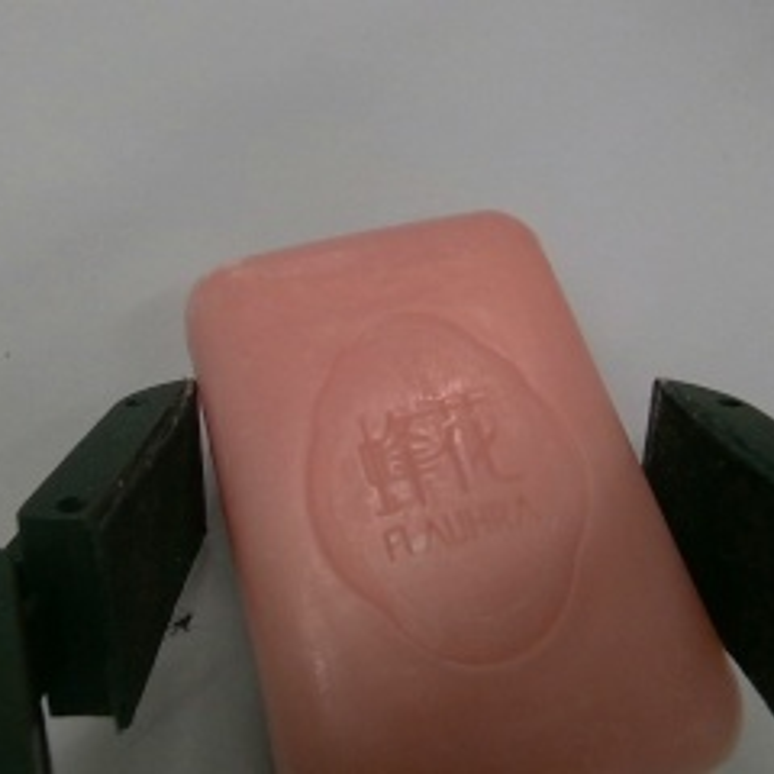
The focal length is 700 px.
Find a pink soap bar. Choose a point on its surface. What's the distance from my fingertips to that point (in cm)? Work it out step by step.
Where the fingertips would meet: at (408, 433), depth ≈ 11.4 cm
Pink soap bar: at (478, 624), depth ≈ 7.8 cm
Forward = object depth - fingertip depth = 7.8 - 11.4 = -3.6 cm
Right of the fingertips ≈ 0.5 cm
Down from the fingertips ≈ 1.9 cm
Distance = √(forward² + right² + down²) = √((-3.6)² + 0.5² + 1.9²) = 4.1 cm
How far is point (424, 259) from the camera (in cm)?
9.7
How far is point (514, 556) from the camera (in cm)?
8.0
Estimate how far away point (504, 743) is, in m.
0.074
